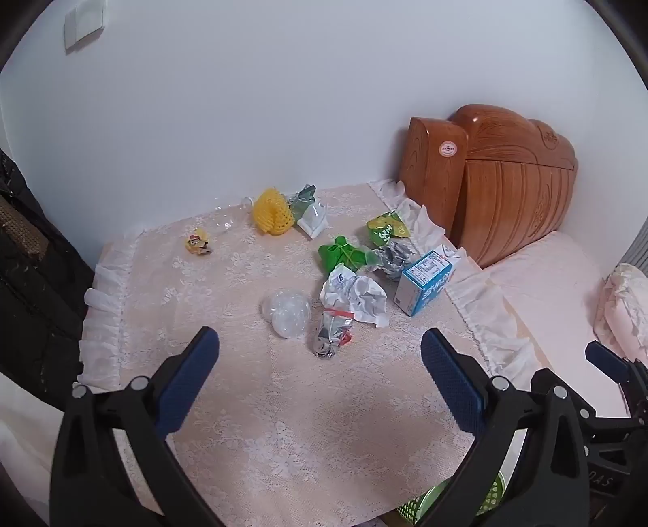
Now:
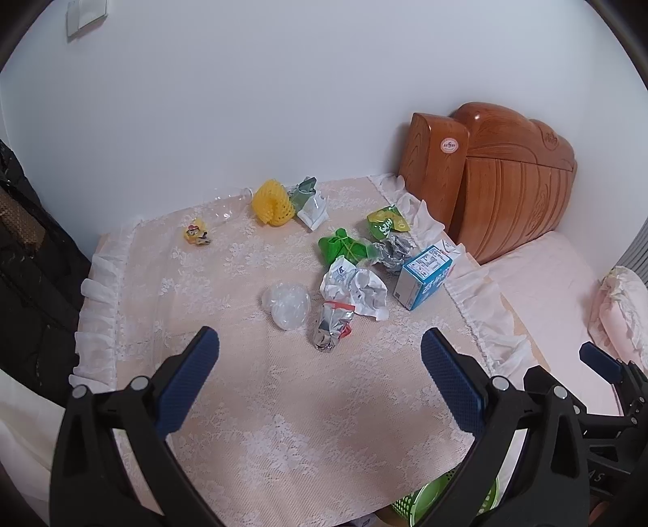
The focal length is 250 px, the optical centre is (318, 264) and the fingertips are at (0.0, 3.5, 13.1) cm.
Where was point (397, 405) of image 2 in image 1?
[398, 411]
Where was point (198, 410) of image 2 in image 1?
[201, 417]
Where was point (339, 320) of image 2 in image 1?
[338, 328]
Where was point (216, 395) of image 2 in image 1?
[218, 402]
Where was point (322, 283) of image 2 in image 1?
[321, 291]
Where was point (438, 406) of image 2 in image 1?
[439, 412]
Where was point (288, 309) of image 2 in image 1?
[288, 317]
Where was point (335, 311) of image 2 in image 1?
[335, 319]
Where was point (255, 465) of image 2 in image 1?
[257, 472]
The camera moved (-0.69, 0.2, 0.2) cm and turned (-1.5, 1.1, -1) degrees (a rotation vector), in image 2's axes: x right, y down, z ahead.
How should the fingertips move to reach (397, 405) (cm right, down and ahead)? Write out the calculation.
In image 1: (398, 411)
Lens distortion: too large to triangulate
Depth by eye ≈ 25.3 cm
Right of the camera ≈ 9.4 cm
Down from the camera ≈ 16.8 cm
From the fingertips = (right, down, depth) − fingertips = (9.4, 16.8, 25.3) − (0.0, 3.5, 13.1) = (9.4, 13.3, 12.2) cm
Between the fingers? no
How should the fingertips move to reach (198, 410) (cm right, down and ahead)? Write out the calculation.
In image 1: (201, 417)
Lens distortion: too large to triangulate
Depth by eye ≈ 23.6 cm
Right of the camera ≈ -14.5 cm
Down from the camera ≈ 17.5 cm
From the fingertips = (right, down, depth) − fingertips = (-14.5, 17.5, 23.6) − (0.0, 3.5, 13.1) = (-14.5, 14.0, 10.5) cm
Between the fingers? no
